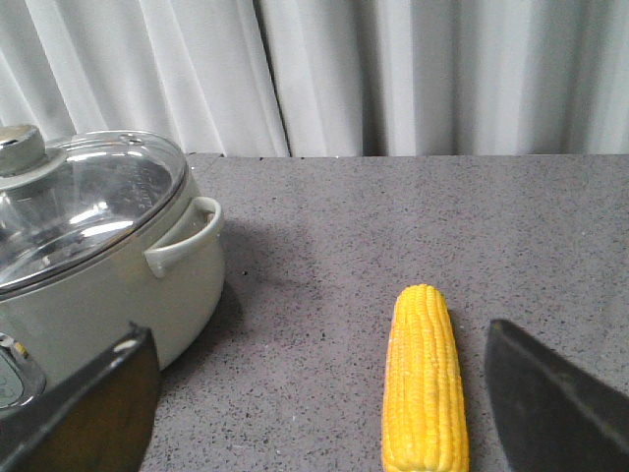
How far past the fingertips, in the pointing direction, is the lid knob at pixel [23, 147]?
About 25 centimetres
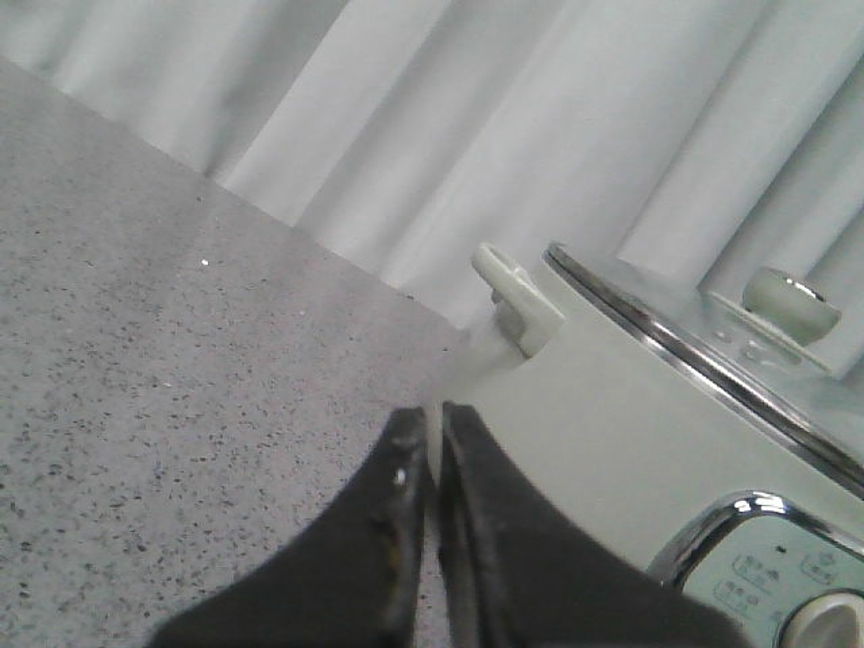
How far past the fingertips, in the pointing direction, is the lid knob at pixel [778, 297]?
About 22 centimetres
